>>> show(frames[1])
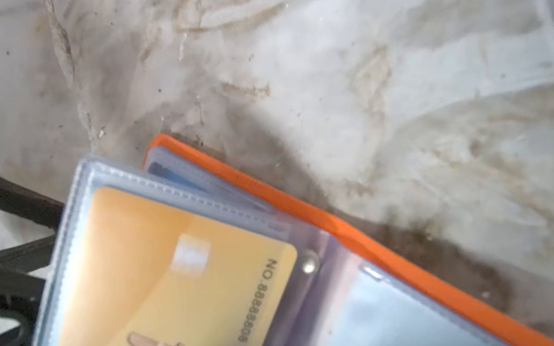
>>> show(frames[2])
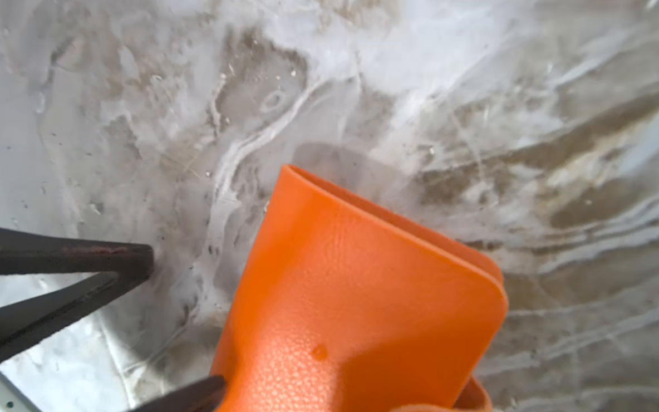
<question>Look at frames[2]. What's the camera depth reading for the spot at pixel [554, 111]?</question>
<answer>10 cm.</answer>
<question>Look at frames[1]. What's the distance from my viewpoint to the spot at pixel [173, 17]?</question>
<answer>14 cm.</answer>
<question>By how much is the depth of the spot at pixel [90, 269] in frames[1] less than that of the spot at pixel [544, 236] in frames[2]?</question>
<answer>2 cm.</answer>
